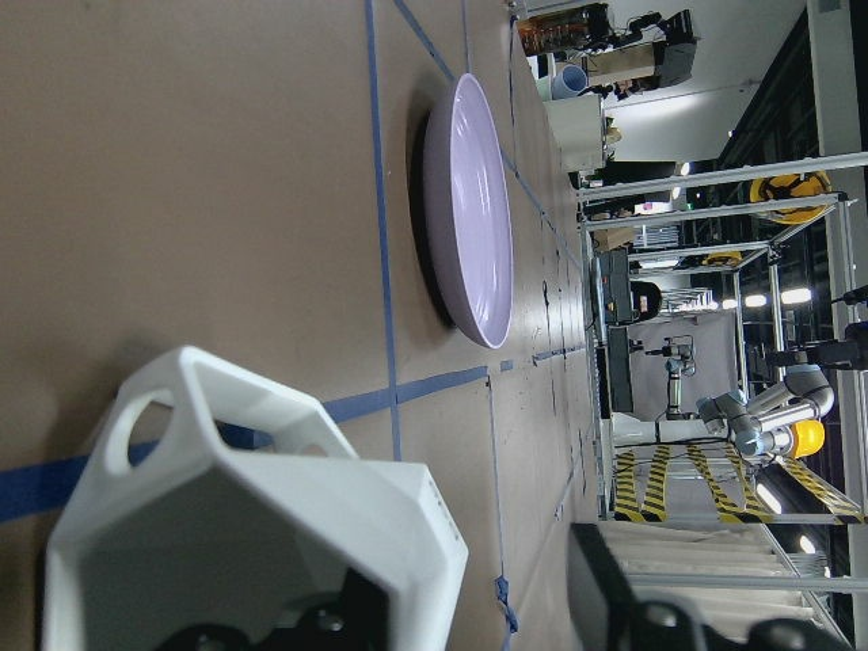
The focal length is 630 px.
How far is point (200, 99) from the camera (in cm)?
19.1
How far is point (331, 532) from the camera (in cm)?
12.7
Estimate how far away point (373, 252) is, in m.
0.317
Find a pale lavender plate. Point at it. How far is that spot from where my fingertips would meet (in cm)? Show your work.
Where the fingertips would meet: at (486, 553), depth ≈ 16.0 cm
Pale lavender plate: at (463, 166), depth ≈ 49.2 cm
Ahead = object depth - fingertip depth = 49.2 - 16.0 = 33.2 cm
Right of the fingertips ≈ 0.6 cm
Down from the fingertips ≈ -18.3 cm
Total distance = sqrt(ahead^2 + right^2 + down^2) = sqrt(33.2^2 + 0.6^2 + (-18.3)^2) = 37.9 cm
